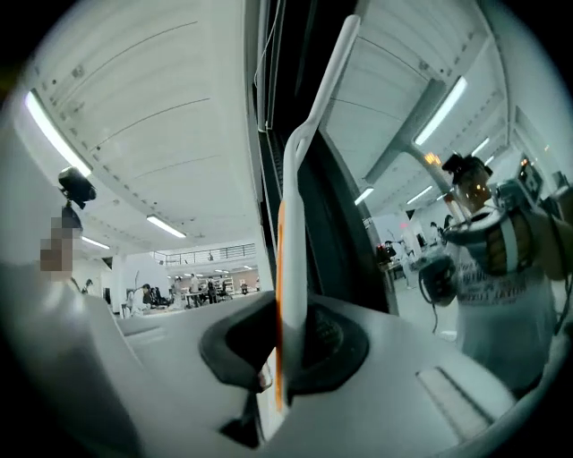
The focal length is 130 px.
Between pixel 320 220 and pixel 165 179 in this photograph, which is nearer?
pixel 320 220

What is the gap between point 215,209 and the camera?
8.451 feet

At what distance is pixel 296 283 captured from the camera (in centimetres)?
7.9

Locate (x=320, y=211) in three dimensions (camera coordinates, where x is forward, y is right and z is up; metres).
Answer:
(0.275, 0.067, 0.030)

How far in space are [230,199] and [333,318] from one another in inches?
104.16

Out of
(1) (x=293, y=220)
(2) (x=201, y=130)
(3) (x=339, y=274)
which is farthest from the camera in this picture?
(2) (x=201, y=130)

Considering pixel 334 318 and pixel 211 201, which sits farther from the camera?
pixel 211 201

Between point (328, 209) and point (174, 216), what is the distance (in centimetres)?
324.3

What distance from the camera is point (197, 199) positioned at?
84.28 inches

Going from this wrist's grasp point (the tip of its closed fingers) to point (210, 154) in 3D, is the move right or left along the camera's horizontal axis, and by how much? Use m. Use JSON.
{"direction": "left", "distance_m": 0.945}

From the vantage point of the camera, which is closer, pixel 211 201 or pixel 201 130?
pixel 201 130

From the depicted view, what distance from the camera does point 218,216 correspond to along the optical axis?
2.843m

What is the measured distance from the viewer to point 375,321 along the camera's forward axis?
0.056 metres

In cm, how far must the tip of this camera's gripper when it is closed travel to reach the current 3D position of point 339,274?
16.6

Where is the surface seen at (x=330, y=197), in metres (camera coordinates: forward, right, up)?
(0.291, 0.095, 0.064)

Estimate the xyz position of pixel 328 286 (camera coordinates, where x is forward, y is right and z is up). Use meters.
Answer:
(0.223, 0.070, -0.108)

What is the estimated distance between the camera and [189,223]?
9.070ft

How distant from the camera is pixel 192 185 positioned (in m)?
1.807

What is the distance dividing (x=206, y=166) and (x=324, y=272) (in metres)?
1.985

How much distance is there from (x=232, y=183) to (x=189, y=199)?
0.879 m

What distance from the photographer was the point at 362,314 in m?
0.064

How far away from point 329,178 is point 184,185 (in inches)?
90.03

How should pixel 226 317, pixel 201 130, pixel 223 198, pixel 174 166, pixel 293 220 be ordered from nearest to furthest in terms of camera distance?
pixel 226 317 < pixel 293 220 < pixel 201 130 < pixel 174 166 < pixel 223 198

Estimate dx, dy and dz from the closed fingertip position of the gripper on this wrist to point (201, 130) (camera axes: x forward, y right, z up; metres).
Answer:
(0.997, -0.904, 1.062)

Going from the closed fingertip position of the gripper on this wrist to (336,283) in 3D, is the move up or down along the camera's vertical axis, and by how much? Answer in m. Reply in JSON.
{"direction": "down", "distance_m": 0.051}

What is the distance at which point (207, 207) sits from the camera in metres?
2.429
